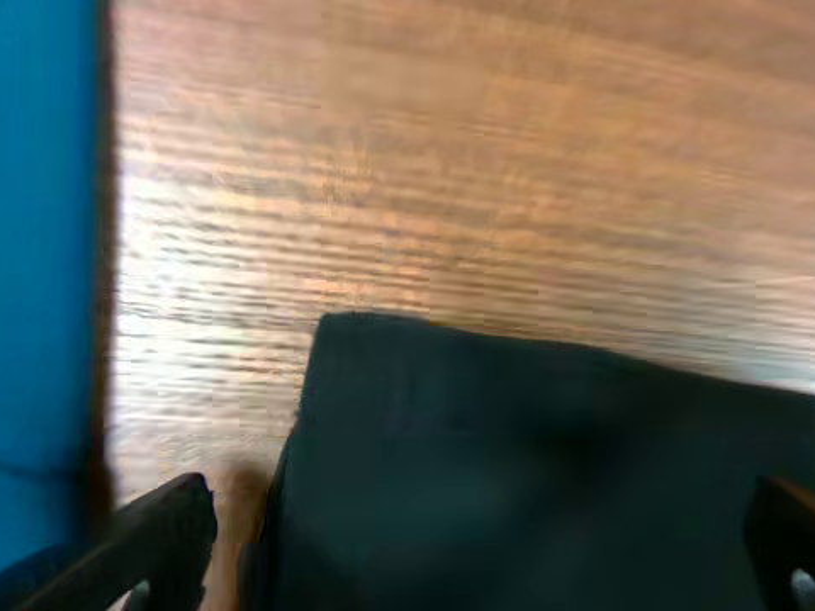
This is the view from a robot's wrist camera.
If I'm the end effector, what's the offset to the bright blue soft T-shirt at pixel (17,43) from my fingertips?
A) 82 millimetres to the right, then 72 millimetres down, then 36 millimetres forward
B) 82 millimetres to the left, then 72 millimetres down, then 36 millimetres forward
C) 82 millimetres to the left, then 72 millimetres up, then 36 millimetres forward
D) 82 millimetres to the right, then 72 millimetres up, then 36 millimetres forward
C
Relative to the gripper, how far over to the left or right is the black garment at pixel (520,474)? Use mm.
9 millimetres to the right
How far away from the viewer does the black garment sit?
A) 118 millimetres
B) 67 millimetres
A
